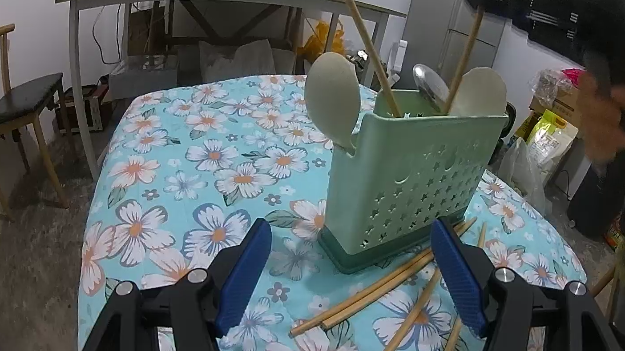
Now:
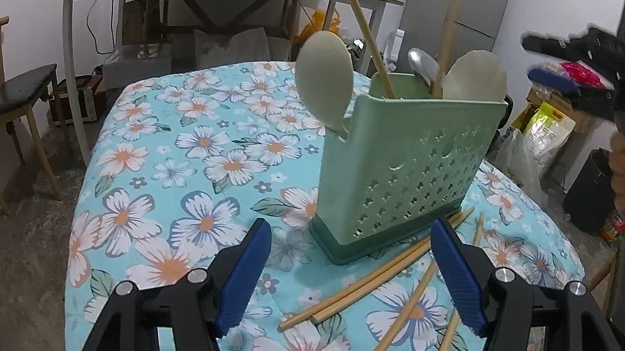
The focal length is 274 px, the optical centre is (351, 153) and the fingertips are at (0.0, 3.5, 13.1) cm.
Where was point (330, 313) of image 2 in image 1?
[338, 319]
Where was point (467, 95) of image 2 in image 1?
[470, 112]
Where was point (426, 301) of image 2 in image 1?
[430, 307]
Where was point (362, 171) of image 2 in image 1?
[369, 186]
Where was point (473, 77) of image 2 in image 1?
[477, 95]
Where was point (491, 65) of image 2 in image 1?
[493, 83]
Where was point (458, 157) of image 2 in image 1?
[460, 170]
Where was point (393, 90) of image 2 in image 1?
[398, 107]
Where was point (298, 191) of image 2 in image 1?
[306, 203]
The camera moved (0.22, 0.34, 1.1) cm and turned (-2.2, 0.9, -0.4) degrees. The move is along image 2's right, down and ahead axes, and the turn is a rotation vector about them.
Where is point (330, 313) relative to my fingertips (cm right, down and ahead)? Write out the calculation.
Match in image 1: (338, 319)
Lens distortion: too large to triangulate
Depth ≈ 16.8 cm
Right of the camera ≈ -1.5 cm
Down from the camera ≈ 11.3 cm
Offset = (right, down, depth) - fingertips = (-1.5, 11.3, 16.8) - (0.0, 3.5, 13.1) = (-1.5, 7.8, 3.7) cm
Would the fingertips close on that exact spot? no
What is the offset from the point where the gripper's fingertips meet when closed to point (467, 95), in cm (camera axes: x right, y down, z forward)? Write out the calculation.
Match in image 1: (470, 112)
Lens distortion: small
Corrected for the turn = (470, 112) rotated by (2.2, -0.9, 0.4) degrees = (466, 102)
Shift in y = 102 - 95 = 7 px, too small to triangulate
Depth ≈ 22.3 cm
Right of the camera ≈ 10.2 cm
Down from the camera ≈ -5.1 cm
Offset = (right, down, depth) - fingertips = (10.2, -5.1, 22.3) - (0.0, 3.5, 13.1) = (10.2, -8.6, 9.2) cm
Would the fingertips close on that exact spot? no
